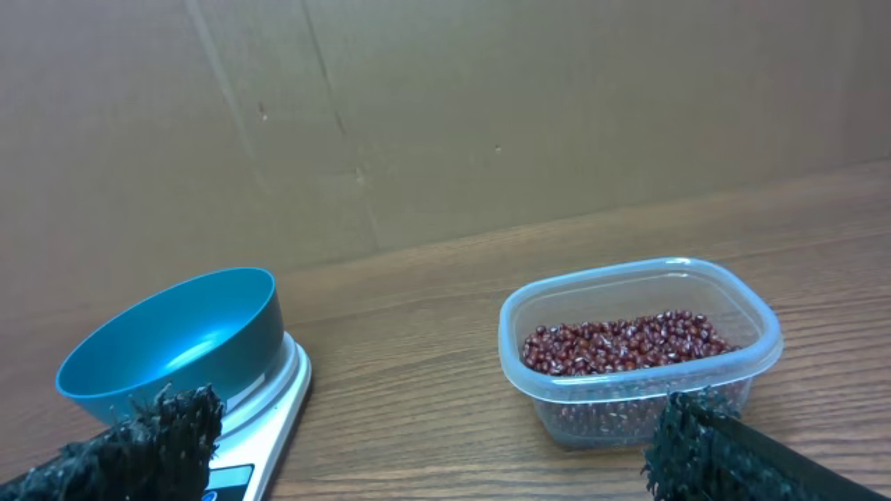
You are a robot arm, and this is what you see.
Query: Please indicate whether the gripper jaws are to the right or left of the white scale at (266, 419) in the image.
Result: right
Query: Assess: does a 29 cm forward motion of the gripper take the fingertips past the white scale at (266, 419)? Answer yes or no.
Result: yes
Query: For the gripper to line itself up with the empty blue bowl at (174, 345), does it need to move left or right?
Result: left
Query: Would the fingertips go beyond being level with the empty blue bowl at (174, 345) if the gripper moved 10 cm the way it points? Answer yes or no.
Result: no
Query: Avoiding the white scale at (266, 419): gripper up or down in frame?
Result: up
